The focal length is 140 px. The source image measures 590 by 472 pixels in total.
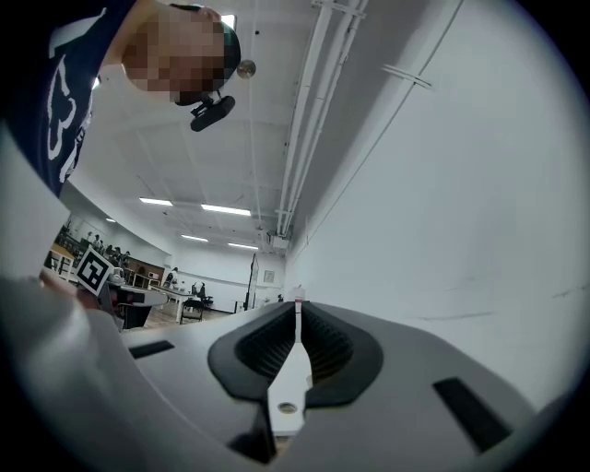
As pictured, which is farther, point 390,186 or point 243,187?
point 243,187

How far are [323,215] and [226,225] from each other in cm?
421.7

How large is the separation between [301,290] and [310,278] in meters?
0.375

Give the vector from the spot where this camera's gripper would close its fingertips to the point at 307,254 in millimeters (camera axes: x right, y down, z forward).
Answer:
(174, 315, 2356)

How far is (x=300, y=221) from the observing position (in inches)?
138.63

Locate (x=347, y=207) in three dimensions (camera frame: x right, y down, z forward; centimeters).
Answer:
(45.1, -24.4, 123.3)

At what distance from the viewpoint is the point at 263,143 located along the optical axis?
240.3 centimetres

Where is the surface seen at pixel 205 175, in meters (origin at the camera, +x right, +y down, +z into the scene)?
(-2.307, -1.459, 2.940)

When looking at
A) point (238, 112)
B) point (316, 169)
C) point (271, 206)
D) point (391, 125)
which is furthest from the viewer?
point (271, 206)

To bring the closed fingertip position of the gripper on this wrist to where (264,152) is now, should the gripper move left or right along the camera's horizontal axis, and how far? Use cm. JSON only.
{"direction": "left", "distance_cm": 68.7}

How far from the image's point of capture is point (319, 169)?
2399mm

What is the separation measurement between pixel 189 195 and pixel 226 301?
14.126 ft

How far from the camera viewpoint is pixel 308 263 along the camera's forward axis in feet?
7.562

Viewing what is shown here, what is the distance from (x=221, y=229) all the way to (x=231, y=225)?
67.5 cm

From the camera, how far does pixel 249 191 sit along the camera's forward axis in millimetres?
3382

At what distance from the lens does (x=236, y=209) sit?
9.769ft

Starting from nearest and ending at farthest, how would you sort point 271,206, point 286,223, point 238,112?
1. point 238,112
2. point 286,223
3. point 271,206

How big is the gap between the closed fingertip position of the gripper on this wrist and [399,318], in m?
0.675

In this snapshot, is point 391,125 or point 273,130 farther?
point 273,130

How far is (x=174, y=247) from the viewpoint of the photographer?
528.2 cm

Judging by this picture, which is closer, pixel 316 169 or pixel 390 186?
pixel 390 186

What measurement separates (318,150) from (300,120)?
1.515 meters

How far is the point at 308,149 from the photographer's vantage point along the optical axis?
4.978 ft

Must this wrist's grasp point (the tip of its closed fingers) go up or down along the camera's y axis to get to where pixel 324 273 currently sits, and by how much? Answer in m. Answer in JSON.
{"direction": "down", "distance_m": 0.391}

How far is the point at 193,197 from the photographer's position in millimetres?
3638

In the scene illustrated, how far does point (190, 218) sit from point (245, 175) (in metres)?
3.480

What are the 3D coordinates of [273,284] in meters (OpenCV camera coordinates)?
(-1.065, 2.160, 5.762)
